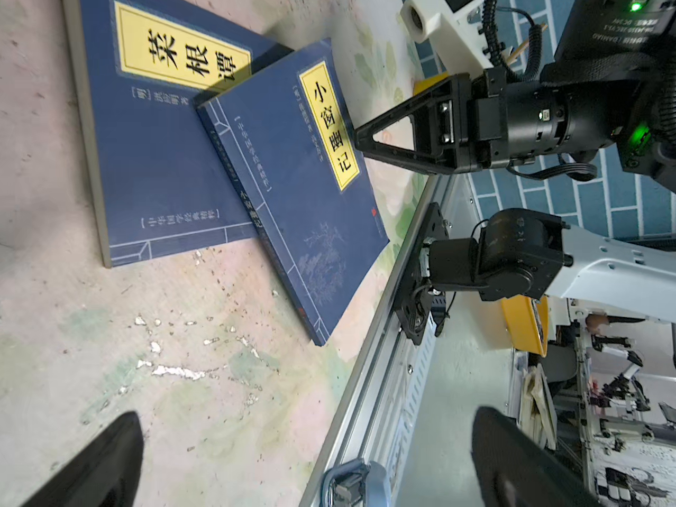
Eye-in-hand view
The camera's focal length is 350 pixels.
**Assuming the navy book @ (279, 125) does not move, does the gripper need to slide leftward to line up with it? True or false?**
true

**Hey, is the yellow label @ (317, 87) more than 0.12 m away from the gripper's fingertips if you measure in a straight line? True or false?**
true

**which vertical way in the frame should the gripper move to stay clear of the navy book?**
down

